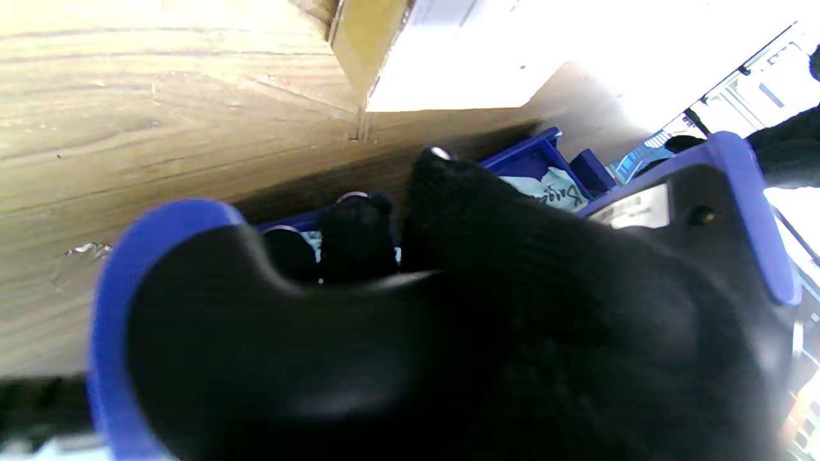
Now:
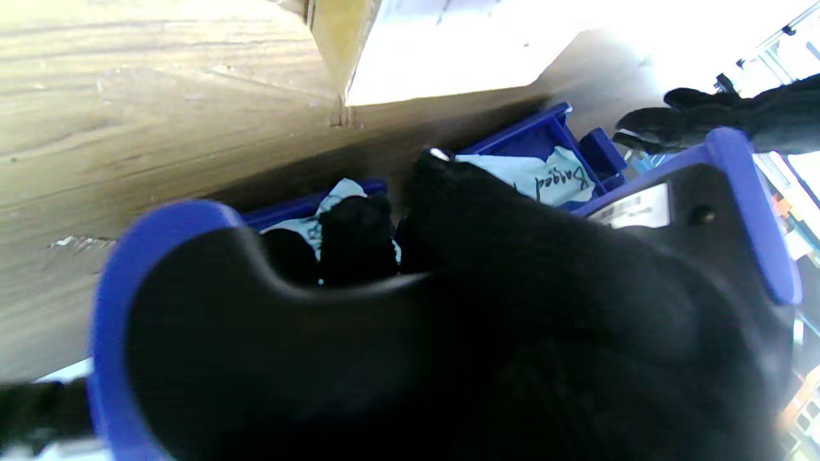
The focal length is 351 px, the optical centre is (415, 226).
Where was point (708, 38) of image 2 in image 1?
[676, 73]
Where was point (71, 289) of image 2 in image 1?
[78, 304]
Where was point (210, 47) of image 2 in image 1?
[256, 56]
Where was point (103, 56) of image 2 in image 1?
[163, 58]
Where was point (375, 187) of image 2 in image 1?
hidden
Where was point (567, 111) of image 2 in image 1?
[558, 135]
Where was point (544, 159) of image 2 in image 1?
[539, 178]
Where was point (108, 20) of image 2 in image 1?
[174, 25]
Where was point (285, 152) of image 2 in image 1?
[304, 163]
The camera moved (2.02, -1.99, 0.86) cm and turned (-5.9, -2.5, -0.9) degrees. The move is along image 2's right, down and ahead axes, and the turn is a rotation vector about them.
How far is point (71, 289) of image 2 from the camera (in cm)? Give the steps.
In image 1: (78, 304)
Lens distortion: small
With the camera's turn undone = (78, 304) rotated by (5.9, 2.5, 0.9) degrees = (110, 260)
Disparity in x = 110 − 71 = 39 px
Pixels from centre = 110 − 415 = -305 px
Depth = (focal length × move right − pixels from centre × move ahead) ÷ disparity = (351 × 2.02 − (-305) × 0.86) ÷ 39 = (709.02 − (-262.3)) ÷ 39 = 971.32 ÷ 39 = 24.9 cm
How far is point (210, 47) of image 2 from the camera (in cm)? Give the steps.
In image 1: (256, 56)
Lens distortion: small
With the camera's turn undone = (256, 56) rotated by (5.9, 2.5, 0.9) degrees = (269, 10)
Disparity in x = 269 − 210 = 59 px
Pixels from centre = 269 − 415 = -146 px
Depth = (focal length × move right − pixels from centre × move ahead) ÷ disparity = (351 × 2.02 − (-146) × 0.86) ÷ 59 = (709.02 − (-125.56)) ÷ 59 = 834.58 ÷ 59 = 14.1 cm
